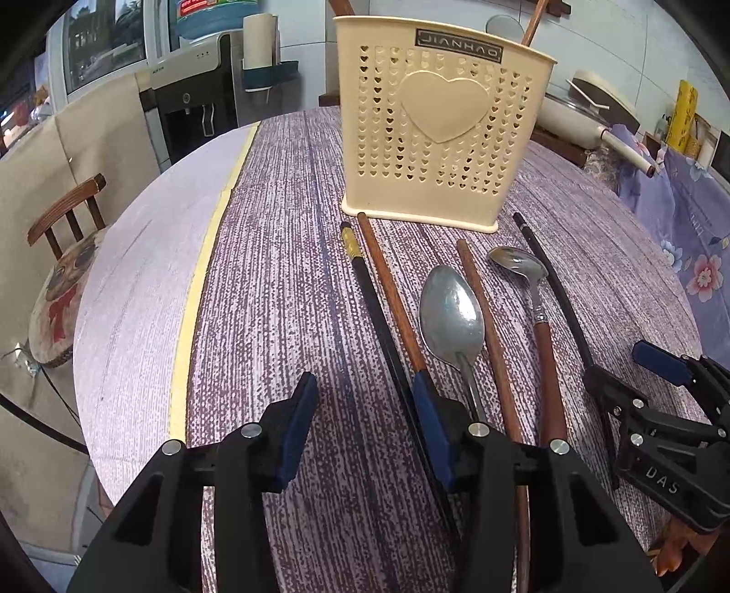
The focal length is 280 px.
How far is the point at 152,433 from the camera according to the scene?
0.340 ft

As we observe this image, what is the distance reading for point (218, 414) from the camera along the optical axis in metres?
0.12

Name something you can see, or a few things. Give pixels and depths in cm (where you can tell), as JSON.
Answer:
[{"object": "large steel spoon", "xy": [451, 314], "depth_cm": 13.7}, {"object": "round table", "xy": [283, 283], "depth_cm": 16.9}, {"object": "wooden chair", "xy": [63, 214]}, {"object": "gold band", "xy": [351, 241]}, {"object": "cream perforated utensil holder", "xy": [437, 132], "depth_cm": 15.3}, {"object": "wooden-handled spoon", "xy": [534, 297], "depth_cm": 16.0}]

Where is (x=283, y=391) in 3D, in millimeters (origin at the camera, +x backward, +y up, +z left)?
(-127, -41, 40)

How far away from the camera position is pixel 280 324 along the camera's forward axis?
15.0 centimetres

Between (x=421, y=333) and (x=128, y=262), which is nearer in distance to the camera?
(x=421, y=333)

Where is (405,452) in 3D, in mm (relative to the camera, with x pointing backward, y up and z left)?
(-111, -64, -17)

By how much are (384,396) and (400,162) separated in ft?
0.50

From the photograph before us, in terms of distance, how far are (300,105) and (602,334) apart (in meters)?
0.98

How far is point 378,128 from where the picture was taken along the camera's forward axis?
0.16 metres

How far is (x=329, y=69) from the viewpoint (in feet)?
2.10

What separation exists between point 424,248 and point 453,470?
15.8 cm

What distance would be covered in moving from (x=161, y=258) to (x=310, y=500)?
209 mm

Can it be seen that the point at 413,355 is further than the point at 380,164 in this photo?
No

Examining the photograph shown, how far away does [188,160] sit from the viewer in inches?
12.51

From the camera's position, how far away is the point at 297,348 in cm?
14.2

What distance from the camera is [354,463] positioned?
0.352ft

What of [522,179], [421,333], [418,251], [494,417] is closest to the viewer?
[494,417]
